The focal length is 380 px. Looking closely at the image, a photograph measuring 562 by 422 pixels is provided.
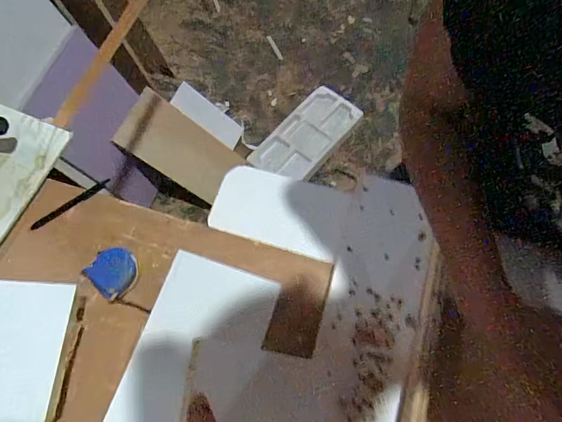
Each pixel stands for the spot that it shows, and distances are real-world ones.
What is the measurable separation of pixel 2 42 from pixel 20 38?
0.145 ft

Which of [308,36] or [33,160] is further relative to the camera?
[308,36]

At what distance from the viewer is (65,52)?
3.637 ft

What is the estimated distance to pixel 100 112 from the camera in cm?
115.1

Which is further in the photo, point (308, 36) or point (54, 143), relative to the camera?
point (308, 36)

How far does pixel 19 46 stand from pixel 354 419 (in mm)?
1175

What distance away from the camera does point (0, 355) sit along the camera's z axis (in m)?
0.475

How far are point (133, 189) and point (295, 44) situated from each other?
98.8 cm

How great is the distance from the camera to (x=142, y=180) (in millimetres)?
1332

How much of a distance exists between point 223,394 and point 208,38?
162.2 cm

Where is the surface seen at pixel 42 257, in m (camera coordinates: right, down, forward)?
(-0.367, 0.071, 0.586)

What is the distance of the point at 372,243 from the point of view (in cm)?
56.5

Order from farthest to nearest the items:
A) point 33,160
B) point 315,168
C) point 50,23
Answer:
point 315,168, point 50,23, point 33,160

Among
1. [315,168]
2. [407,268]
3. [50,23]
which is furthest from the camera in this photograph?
[315,168]

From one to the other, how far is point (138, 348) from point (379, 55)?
5.359 ft

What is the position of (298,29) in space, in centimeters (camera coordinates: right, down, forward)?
(8.3, -83.4, 176.1)

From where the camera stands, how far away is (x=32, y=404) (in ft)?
1.509

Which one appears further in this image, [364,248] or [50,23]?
[50,23]

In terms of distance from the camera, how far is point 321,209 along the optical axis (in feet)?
1.951

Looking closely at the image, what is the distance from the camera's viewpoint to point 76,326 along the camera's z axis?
1.674 feet

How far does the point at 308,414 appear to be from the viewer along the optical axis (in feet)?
1.587

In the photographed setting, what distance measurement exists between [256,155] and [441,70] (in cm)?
97.5

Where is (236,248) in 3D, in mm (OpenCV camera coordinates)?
(-69, 57, 587)
